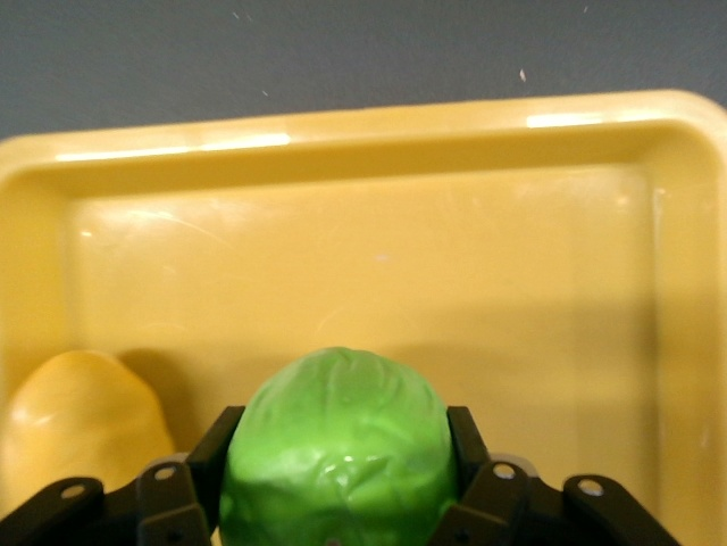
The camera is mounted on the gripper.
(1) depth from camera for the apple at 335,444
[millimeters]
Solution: 108 millimeters.
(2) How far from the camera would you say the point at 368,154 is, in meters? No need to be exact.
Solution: 0.19 meters.
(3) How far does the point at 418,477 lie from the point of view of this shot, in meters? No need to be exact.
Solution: 0.11 meters.
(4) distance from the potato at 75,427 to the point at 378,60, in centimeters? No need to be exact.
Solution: 20 centimeters.
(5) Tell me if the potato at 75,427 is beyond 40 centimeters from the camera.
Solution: Nope.
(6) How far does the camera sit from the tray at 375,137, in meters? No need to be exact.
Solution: 0.18 meters.
